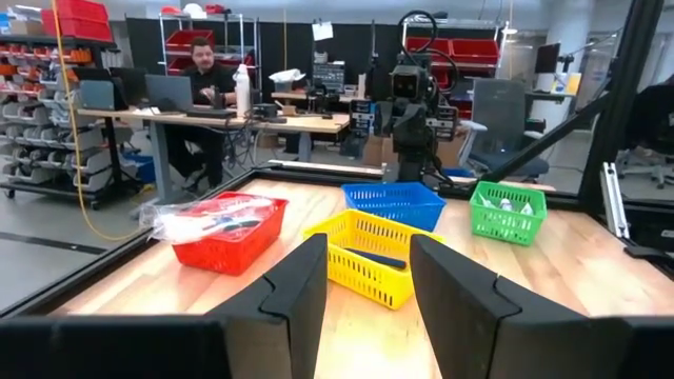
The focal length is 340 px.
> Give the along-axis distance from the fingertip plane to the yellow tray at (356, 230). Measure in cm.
35.5 centimetres
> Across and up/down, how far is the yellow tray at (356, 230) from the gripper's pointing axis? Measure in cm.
1.3 centimetres to the right, 16.6 centimetres down
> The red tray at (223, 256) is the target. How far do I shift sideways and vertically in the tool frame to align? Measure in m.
0.153 metres to the left, 0.159 metres down
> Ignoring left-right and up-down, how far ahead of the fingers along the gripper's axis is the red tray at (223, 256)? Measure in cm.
26.7 centimetres
